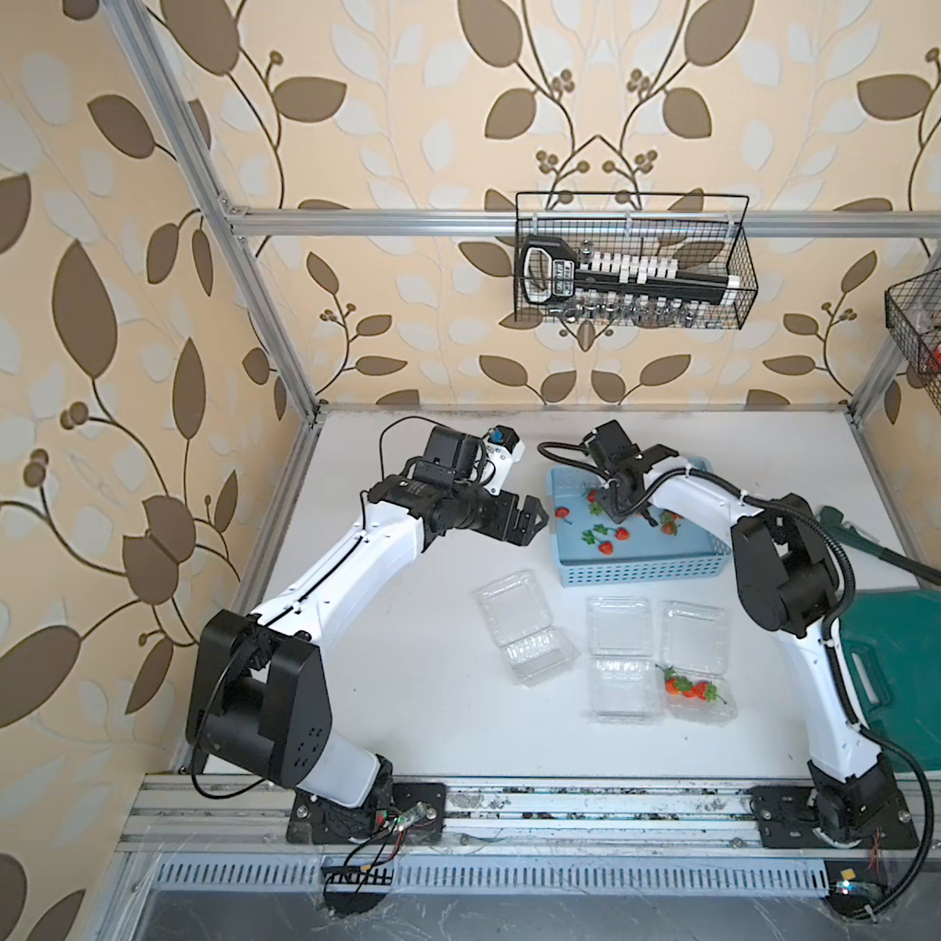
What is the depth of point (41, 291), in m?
0.64
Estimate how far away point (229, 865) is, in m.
0.72
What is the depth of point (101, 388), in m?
0.71
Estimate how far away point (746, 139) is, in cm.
85.9
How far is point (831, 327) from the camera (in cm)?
111.9
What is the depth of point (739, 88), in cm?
80.7
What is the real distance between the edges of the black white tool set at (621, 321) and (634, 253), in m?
0.12
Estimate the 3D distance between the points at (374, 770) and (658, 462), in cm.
51.0
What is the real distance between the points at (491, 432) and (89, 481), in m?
0.48
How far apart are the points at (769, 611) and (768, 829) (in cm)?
34.3
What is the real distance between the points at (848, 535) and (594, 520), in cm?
44.8
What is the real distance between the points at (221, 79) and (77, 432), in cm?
52.5
